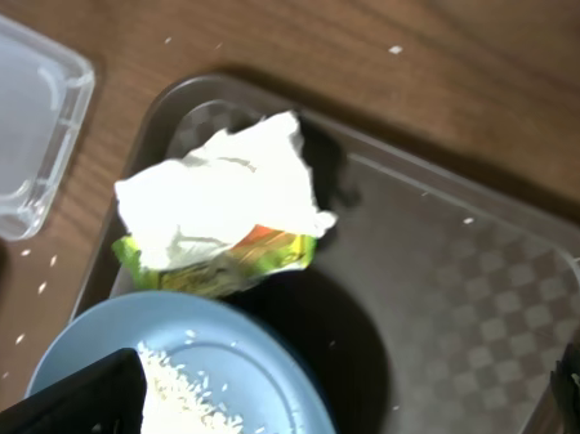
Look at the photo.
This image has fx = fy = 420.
> In the wrist cam, what up/down offset separates the end effector's pointing axis from the rice?
0.162 m down in the wrist view.
> Left or right of the gripper: the rice?
That's left.
> how far is the rice in front of gripper along the direction its pointing
About 0.119 m.
